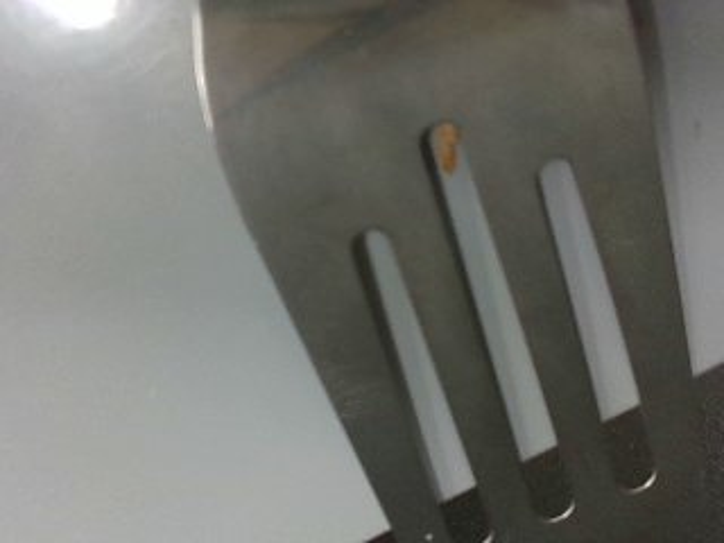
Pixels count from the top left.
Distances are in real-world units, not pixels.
the spot at (x=10, y=177) to the spot at (x=5, y=261) dist: 3.0 centimeters
depth of the spot at (x=5, y=261): 23.3 centimeters
depth at the spot at (x=10, y=177): 22.2 centimeters
